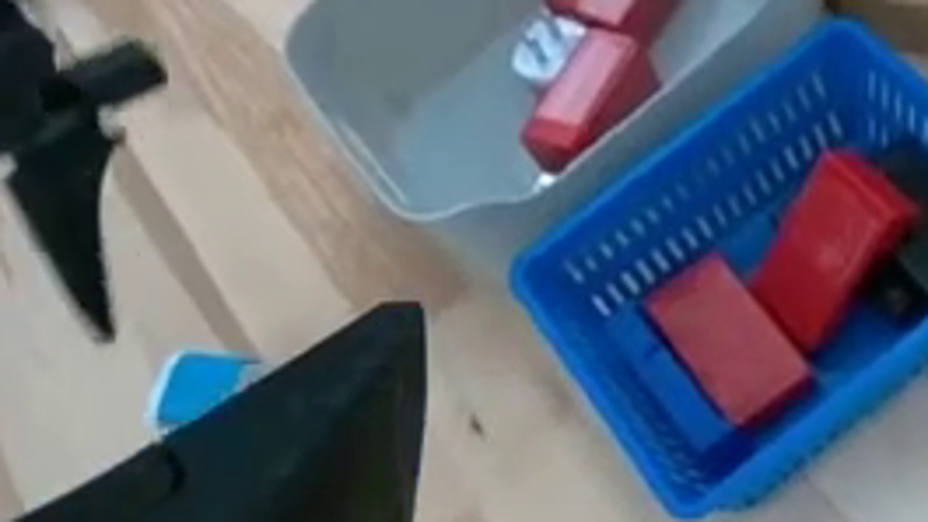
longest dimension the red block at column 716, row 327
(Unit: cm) 6.1cm.
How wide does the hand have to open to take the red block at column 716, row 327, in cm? 3.3cm.
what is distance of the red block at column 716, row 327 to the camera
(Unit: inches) 15.9in.
